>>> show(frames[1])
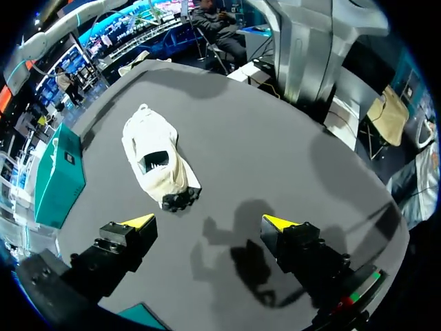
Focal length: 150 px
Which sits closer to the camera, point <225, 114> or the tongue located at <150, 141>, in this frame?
The tongue located at <150, 141>.
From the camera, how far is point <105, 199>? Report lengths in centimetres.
Approximately 30.7 cm.
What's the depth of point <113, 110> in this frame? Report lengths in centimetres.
Approximately 48.3 cm.
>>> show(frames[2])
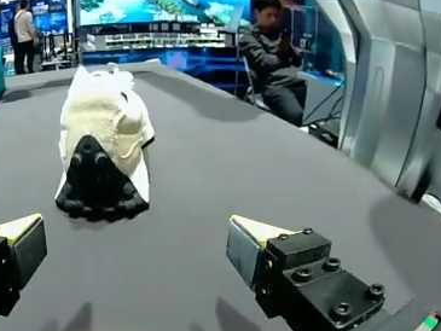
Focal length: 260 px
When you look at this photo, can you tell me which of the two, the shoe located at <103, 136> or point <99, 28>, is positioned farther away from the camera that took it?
Point <99, 28>.
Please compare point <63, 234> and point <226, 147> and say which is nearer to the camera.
Point <63, 234>.
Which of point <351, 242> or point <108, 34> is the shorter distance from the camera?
Point <351, 242>.
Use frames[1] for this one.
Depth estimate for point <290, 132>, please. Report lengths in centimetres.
Approximately 30.1 cm.
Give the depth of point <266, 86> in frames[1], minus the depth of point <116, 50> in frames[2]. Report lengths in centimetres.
-148.5 cm.
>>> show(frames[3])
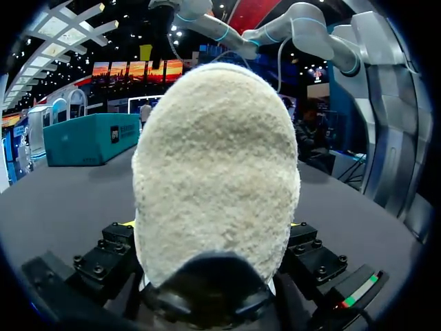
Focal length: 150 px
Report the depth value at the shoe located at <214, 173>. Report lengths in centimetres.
Approximately 4.5 cm.
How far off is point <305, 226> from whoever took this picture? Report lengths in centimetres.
Approximately 7.4 cm.
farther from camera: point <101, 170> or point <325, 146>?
Point <325, 146>.
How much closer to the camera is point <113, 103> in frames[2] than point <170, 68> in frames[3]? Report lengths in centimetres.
364.1 cm.
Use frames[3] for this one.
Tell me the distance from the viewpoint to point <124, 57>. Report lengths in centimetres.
Approximately 313.4 cm.
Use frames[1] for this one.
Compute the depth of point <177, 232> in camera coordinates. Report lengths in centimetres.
Approximately 25.1 cm.
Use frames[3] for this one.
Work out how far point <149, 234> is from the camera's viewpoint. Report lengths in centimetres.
Approximately 4.5 cm.
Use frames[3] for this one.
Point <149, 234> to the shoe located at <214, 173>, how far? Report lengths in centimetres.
Approximately 3.3 cm.
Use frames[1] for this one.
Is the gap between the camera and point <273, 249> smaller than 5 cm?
No.
